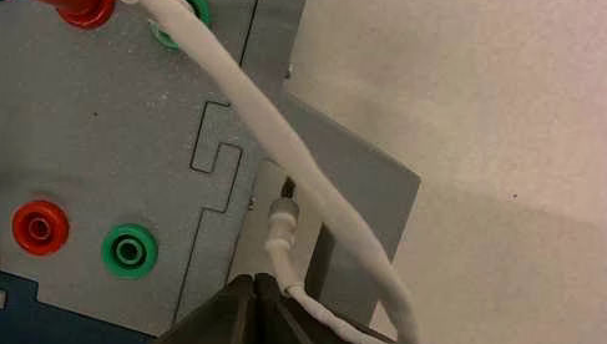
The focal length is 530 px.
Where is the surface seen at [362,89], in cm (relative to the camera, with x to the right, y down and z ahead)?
(1.5, -2.2, 14.6)

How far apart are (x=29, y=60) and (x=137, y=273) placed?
57mm

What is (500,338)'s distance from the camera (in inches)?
6.32

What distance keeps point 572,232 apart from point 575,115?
0.03 metres

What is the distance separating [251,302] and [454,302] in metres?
0.07

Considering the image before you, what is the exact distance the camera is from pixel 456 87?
0.15 m

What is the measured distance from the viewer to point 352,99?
146 millimetres

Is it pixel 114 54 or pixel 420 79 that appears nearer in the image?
pixel 114 54

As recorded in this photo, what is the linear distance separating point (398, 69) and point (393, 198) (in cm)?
3.8

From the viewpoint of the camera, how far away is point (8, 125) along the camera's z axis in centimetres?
12.0

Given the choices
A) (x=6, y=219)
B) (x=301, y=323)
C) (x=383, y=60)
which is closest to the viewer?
(x=301, y=323)

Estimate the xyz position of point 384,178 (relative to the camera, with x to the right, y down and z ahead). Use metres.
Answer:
(0.018, 0.002, 0.127)

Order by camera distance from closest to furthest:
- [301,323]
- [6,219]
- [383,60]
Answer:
[301,323] → [6,219] → [383,60]

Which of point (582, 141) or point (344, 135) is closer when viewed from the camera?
point (344, 135)

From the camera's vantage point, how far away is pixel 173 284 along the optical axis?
129 mm

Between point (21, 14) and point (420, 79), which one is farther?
point (420, 79)

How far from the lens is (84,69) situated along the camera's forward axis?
11.9 cm

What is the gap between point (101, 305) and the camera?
12.9cm

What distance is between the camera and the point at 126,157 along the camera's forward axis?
0.402 feet

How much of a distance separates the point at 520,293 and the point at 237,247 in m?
0.08

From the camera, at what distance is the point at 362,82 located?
14.6 cm

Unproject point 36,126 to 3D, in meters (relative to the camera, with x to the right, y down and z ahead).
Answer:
(-0.064, -0.011, 0.121)
